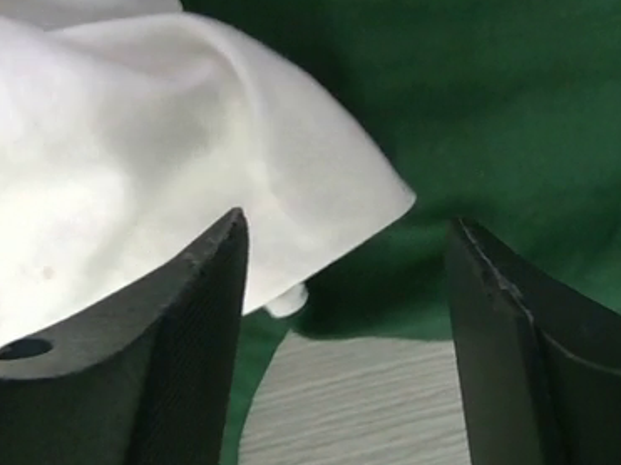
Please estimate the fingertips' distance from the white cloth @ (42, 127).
0.071 m away.
